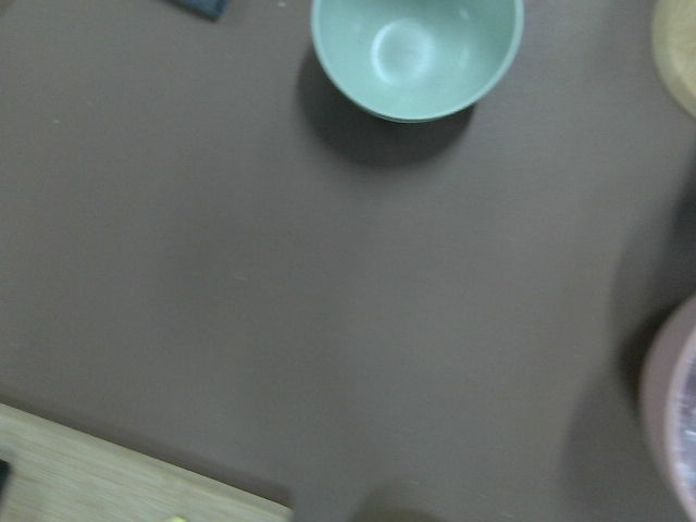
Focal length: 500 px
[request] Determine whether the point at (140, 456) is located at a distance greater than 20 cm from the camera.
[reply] yes
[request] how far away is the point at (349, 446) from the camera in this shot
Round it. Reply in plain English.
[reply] The point at (349, 446) is at a depth of 38 cm.
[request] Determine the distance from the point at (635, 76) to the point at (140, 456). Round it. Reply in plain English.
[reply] The vector from the point at (635, 76) to the point at (140, 456) has a length of 46 cm.
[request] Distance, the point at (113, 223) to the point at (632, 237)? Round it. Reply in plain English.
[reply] Measured in 3D, the distance from the point at (113, 223) to the point at (632, 237) is 39 cm.
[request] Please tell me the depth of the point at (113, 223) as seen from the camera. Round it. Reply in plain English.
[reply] The camera is separated from the point at (113, 223) by 38 cm.
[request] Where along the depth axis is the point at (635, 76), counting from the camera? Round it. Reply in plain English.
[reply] The estimated depth of the point at (635, 76) from the camera is 37 cm.
